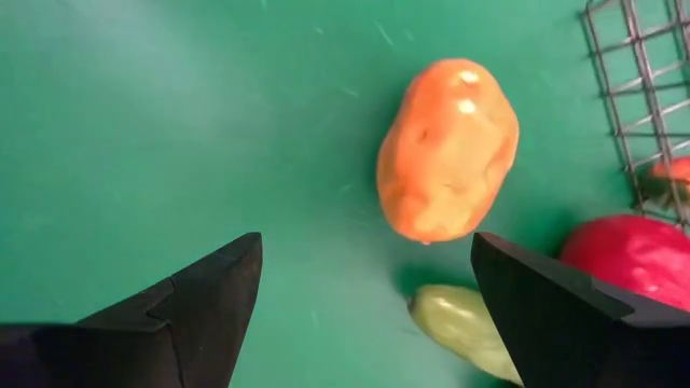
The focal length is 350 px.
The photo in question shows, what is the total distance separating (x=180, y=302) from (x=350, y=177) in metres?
0.150

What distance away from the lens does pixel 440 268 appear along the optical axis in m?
0.219

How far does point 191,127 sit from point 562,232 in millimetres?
238

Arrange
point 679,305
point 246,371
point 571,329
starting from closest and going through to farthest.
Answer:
point 571,329 < point 679,305 < point 246,371

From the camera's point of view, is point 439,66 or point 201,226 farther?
point 201,226

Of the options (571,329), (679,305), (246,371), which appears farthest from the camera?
(246,371)

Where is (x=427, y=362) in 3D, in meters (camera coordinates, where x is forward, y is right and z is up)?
(0.226, 0.055, -0.110)

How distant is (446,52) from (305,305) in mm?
173

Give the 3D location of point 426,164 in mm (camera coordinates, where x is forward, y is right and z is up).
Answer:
(156, 37, 13)

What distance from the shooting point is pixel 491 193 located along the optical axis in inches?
6.43

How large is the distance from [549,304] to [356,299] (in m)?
0.152

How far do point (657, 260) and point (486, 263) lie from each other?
136 millimetres

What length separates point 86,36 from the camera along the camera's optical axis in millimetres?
185

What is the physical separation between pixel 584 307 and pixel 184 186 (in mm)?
192

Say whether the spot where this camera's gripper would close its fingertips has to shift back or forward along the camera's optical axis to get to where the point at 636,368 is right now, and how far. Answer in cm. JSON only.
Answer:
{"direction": "back", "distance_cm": 5.4}

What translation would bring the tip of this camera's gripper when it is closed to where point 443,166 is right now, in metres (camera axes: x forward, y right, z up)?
(0.046, 0.034, 0.030)

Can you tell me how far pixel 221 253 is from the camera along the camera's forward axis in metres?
0.088

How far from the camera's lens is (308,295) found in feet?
0.698

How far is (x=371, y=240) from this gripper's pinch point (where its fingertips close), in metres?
0.104

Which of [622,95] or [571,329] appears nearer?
[571,329]

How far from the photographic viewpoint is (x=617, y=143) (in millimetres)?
222

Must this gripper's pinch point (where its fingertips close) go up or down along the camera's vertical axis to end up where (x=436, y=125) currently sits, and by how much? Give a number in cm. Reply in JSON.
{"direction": "up", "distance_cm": 4.9}

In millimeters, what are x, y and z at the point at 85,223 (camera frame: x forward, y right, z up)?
(196, -145, -17)

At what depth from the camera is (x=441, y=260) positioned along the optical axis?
21.9cm

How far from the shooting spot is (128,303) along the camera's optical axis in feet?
0.210

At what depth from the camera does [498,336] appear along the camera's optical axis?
0.616 ft

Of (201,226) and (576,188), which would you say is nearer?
(201,226)
